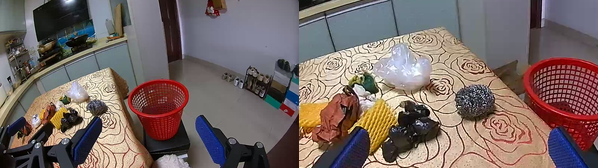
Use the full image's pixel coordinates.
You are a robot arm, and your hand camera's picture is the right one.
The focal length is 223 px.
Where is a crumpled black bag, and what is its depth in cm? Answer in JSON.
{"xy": [409, 129], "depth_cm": 28.1}
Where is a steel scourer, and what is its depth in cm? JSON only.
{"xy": [475, 100], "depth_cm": 31.3}
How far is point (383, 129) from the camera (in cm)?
30.2
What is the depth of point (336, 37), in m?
1.043
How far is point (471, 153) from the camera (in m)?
0.274
